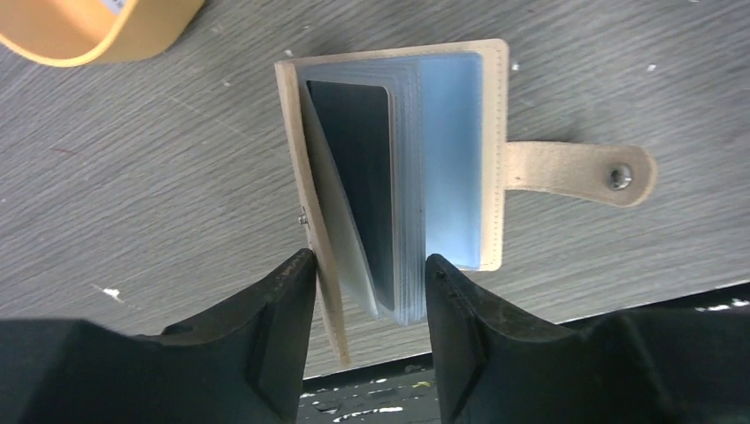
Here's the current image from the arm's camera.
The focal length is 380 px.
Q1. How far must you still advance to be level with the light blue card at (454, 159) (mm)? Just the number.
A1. 38

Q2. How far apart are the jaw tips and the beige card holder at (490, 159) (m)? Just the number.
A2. 0.068

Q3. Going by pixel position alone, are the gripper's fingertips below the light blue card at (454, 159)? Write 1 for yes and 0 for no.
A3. 1

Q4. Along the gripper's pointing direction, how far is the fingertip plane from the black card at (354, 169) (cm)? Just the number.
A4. 1.5

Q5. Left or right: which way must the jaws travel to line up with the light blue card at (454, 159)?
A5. right

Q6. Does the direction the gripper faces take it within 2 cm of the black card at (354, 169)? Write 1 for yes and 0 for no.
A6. 0

